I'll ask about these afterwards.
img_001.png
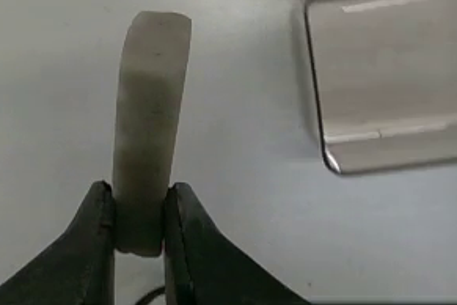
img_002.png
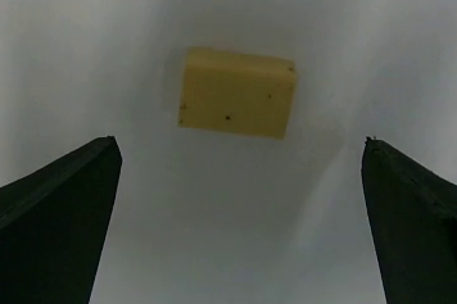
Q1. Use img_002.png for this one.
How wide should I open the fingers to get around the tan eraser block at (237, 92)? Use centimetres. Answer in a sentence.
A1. I'd put it at 3 cm.

